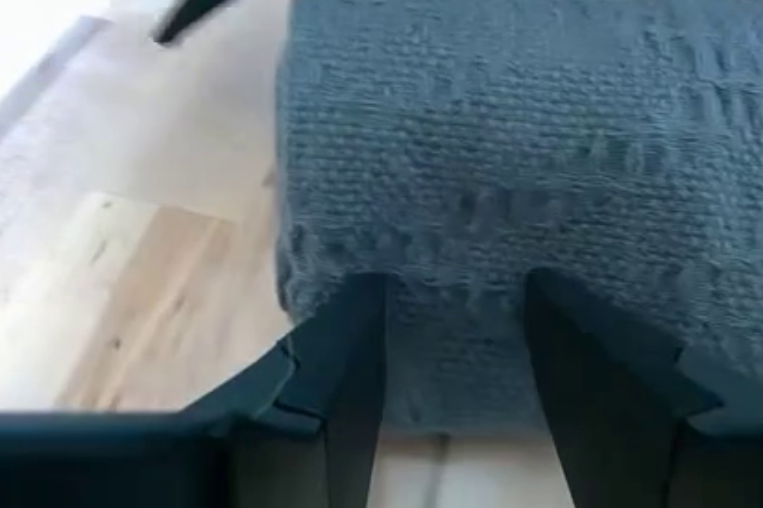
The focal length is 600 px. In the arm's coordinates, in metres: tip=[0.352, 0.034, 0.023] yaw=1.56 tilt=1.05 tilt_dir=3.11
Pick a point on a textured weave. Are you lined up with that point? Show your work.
Textured weave: at (710, 146)
Where the gripper would land if lowered straight down: (465, 302)
Error right in the image ≈ 0.040 m
Error up in the image ≈ 0.014 m
Image right, in the arm's axes = (cos(yaw), sin(yaw)) = (cos(1.56), sin(1.56)) = (0.011, 1.000)
Image up, in the arm's axes = (-sin(yaw), cos(yaw)) = (-1.000, 0.011)
Move = error right * image right + error up * image up = 0.040 * (0.011, 1.000) + 0.014 * (-1.000, 0.011) = (-0.014, 0.040) m
New position = tip + move = (0.352, 0.034) + (-0.014, 0.040) = (0.338, 0.074) m
Distance to move = sqrt((-0.014)^2 + 0.040^2) = 0.042 m
Lined up (within 0.02 m)? 0.042 >= 0.02, so no
